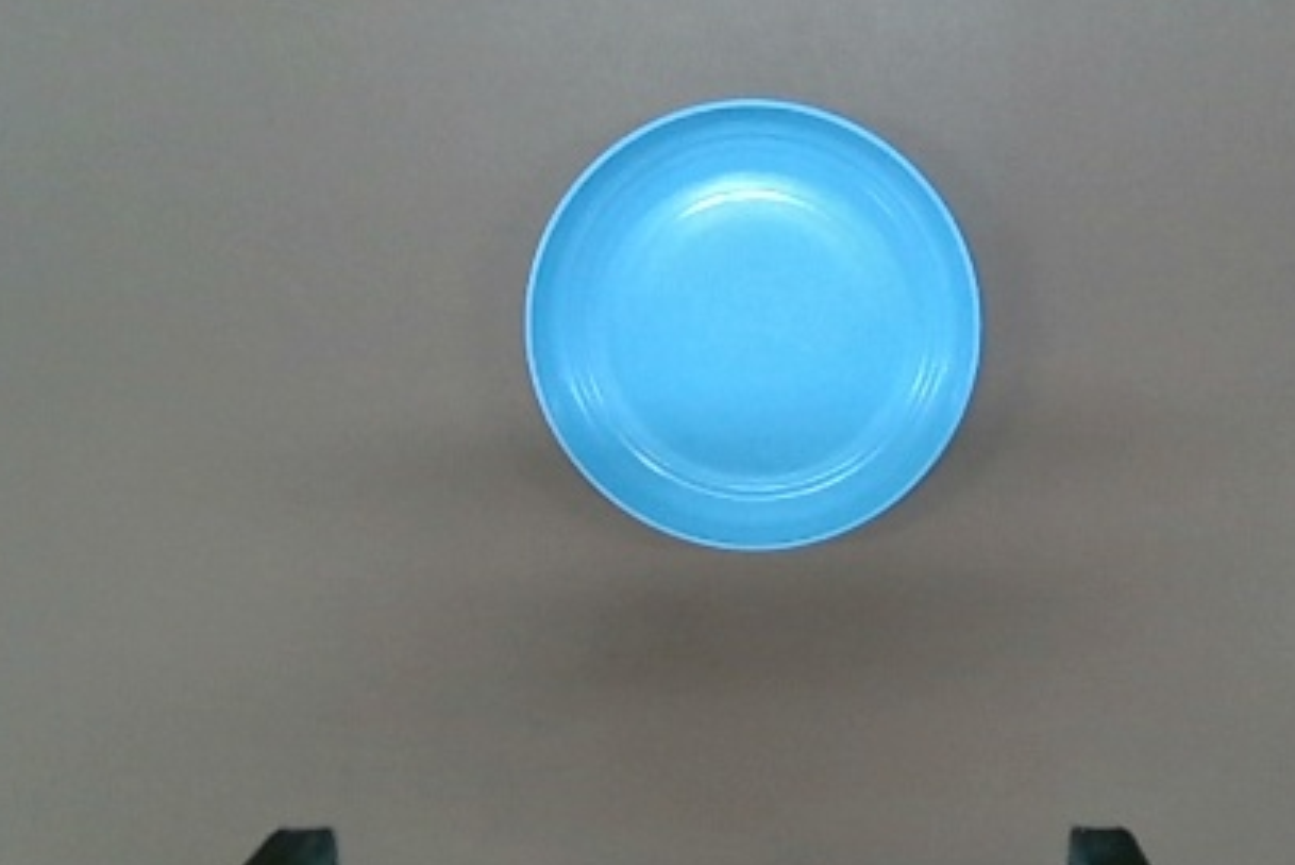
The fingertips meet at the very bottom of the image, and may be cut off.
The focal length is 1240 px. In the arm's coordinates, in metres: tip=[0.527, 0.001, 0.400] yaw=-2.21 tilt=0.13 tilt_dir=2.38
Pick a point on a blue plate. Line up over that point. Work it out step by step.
Blue plate: at (751, 292)
Going straight down, the gripper lands at: (774, 338)
Offset right in the picture ~ -0.009 m
Offset up in the picture ~ 0.021 m
Picture right, in the arm's axes = (cos(yaw), sin(yaw)) = (cos(-2.21), sin(-2.21)) = (-0.597, -0.803)
Picture up, in the arm's axes = (-sin(yaw), cos(yaw)) = (0.803, -0.597)
Move = offset right * picture right + offset up * picture up = -0.009 * (-0.597, -0.803) + 0.021 * (0.803, -0.597) = (0.022, -0.005) m
New position = tip + move = (0.527, 0.001) + (0.022, -0.005) = (0.549, -0.004) m
Length of the move = sqrt(0.022**2 + (-0.005)**2) = 0.023 m
Lined up before moving (within 0.02 m)? 0.023 >= 0.02, so no
